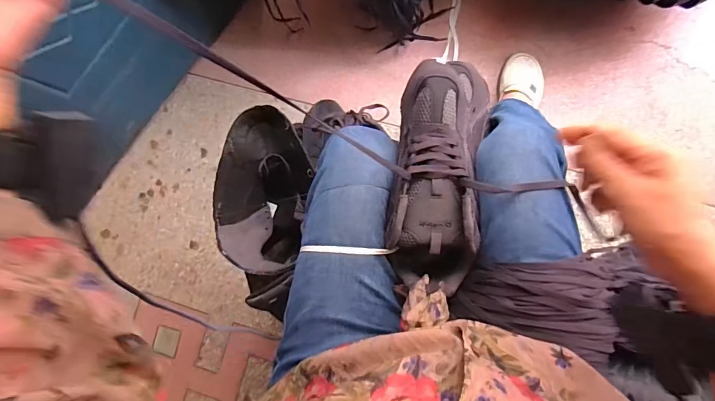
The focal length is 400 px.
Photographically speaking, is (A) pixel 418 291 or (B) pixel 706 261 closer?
(B) pixel 706 261

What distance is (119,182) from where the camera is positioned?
995 mm

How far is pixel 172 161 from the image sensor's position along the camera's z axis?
975 mm

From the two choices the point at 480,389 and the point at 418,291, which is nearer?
the point at 480,389

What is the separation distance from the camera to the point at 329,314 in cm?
44.2

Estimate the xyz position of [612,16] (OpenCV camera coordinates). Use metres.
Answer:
(0.527, -0.381, 0.830)

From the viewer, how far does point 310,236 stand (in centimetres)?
47.5

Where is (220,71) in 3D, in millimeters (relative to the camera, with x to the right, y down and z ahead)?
(-331, -311, 971)

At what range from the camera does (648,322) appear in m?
0.28

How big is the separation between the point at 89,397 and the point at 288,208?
43.0cm

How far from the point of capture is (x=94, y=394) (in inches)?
9.85

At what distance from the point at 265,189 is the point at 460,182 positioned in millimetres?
327

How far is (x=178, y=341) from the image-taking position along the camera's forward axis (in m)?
0.95

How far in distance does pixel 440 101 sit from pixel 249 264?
0.34m

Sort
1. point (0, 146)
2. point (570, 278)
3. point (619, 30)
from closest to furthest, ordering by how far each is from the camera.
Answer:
point (0, 146)
point (570, 278)
point (619, 30)

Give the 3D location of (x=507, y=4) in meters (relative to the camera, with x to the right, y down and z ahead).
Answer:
(0.329, -0.430, 0.882)

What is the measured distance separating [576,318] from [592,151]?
179mm

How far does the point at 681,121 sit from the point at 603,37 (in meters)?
0.23

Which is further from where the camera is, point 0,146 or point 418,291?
point 418,291

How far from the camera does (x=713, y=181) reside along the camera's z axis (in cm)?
80.2

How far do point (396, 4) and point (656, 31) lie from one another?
543mm

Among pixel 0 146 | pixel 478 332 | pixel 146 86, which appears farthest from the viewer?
pixel 146 86

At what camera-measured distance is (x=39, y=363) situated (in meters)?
0.24
